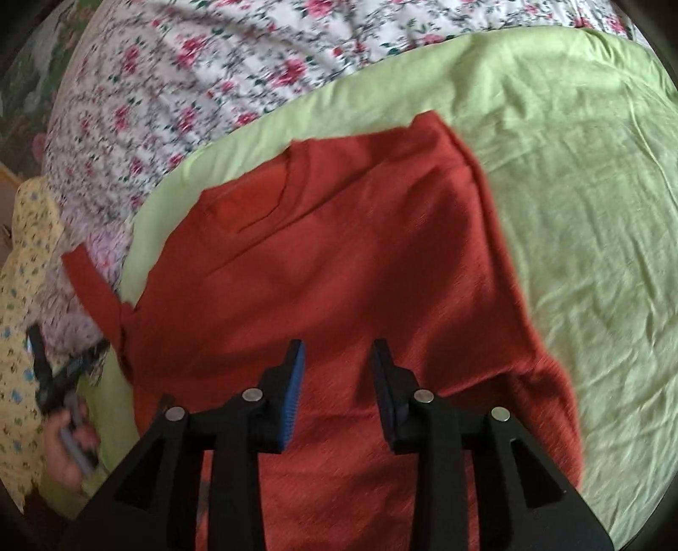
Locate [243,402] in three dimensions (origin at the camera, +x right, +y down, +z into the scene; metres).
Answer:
(-0.030, 0.039, 0.072)

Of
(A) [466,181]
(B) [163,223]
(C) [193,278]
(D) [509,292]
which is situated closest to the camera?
(D) [509,292]

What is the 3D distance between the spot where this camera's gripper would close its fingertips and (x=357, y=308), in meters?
0.044

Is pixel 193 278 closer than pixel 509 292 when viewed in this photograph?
No

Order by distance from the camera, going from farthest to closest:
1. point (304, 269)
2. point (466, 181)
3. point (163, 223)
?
point (163, 223)
point (304, 269)
point (466, 181)

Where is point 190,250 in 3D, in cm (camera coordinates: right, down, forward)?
(-17.6, -3.6, 27.8)

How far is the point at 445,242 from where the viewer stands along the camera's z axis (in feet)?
0.473

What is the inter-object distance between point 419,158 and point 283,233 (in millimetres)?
130

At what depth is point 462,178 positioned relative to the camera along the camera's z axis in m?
0.151

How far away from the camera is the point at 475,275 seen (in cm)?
12.7

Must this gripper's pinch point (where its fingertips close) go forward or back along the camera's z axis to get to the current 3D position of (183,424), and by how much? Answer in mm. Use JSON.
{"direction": "back", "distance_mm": 71}

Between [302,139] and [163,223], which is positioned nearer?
[302,139]

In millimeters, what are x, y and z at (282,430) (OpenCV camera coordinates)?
(-16, 45, 68)

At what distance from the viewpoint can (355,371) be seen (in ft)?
0.488

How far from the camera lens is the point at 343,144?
0.224m

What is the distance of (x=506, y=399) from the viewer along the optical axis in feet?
0.332

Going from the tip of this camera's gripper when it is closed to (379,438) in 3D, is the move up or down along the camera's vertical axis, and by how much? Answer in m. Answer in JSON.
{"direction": "down", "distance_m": 0.059}

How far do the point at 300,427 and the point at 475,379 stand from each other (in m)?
0.115

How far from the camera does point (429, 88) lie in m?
0.200

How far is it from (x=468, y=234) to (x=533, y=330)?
0.066 metres

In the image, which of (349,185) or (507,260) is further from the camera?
(349,185)

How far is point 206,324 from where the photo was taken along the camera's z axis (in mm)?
222

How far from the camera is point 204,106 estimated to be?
264 mm

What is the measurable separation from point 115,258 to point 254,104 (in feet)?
1.449

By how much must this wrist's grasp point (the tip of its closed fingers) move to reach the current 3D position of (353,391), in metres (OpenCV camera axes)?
(0.009, 0.030, 0.015)

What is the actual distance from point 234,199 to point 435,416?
0.283m

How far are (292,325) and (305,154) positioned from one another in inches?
6.46
